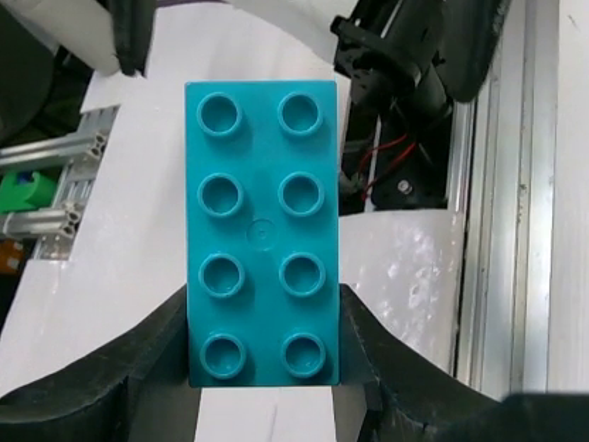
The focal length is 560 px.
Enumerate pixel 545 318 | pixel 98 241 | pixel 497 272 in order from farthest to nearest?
pixel 98 241 > pixel 497 272 > pixel 545 318

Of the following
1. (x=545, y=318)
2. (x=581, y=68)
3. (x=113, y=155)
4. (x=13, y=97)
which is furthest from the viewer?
(x=13, y=97)

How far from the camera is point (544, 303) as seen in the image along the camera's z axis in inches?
16.09

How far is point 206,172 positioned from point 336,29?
33.4 cm

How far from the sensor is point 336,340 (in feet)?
0.365

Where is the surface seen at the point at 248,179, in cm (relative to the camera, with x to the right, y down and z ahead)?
(-0.9, -0.8, 11.1)

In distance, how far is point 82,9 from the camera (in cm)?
76.5

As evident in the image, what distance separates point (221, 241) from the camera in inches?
4.38

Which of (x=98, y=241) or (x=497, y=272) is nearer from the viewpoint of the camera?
(x=497, y=272)

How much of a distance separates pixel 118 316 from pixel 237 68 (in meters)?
0.334

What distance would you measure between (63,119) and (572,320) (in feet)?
5.976

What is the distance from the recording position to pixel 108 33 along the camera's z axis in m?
0.805

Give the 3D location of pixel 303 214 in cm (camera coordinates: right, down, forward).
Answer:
(0.2, -0.1, 10.9)

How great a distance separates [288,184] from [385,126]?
1.398 ft

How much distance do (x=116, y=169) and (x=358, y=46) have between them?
1.469ft

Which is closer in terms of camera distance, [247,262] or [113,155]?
[247,262]

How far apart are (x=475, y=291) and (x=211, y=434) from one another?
269mm

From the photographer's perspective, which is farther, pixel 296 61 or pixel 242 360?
pixel 296 61

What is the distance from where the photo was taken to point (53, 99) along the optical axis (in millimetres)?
1864

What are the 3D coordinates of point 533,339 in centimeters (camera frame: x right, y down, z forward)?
(17.3, 8.6, 40.3)

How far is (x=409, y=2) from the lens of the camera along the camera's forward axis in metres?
0.405

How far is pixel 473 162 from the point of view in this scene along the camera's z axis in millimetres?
489

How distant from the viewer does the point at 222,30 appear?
0.744 metres
